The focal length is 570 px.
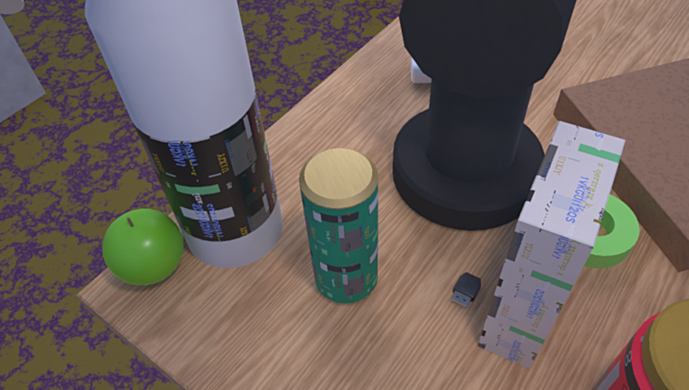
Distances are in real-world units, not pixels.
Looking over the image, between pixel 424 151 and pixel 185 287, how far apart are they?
242mm

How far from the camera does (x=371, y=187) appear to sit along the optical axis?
0.370 m

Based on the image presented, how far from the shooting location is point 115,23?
0.311m

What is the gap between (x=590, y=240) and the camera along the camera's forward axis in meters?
0.300

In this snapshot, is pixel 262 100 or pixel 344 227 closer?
pixel 344 227

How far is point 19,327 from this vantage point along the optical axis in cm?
136.5

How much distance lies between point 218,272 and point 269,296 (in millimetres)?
52

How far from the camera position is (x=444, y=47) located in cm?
38.1

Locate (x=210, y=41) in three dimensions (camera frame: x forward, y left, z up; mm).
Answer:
(329, 77, 89)

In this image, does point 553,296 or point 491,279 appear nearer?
point 553,296

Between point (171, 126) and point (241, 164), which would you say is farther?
point (241, 164)

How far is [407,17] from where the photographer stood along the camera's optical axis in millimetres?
375

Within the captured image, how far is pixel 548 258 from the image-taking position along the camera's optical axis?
0.323m

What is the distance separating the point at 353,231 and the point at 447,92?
13.6 cm

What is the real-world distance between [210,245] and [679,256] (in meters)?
0.383

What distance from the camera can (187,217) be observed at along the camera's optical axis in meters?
0.442

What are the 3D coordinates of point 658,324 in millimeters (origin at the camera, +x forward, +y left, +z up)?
(310, -171, -71)

